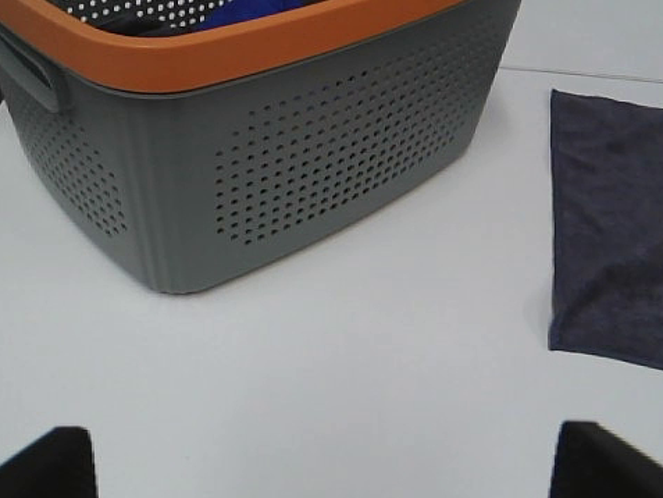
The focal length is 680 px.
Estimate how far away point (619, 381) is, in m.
0.45
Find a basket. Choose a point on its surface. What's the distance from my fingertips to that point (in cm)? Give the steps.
Where the fingertips would meet: at (322, 472), depth ≈ 12.1 cm
Basket: at (206, 152), depth ≈ 37.5 cm
Ahead = object depth - fingertip depth = 37.5 - 12.1 = 25.4 cm
Right of the fingertips ≈ -6.3 cm
Down from the fingertips ≈ -10.8 cm
Distance = √(ahead² + right² + down²) = √(25.4² + (-6.3)² + (-10.8)²) = 28.3 cm
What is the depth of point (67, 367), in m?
0.42
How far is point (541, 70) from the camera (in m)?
0.72
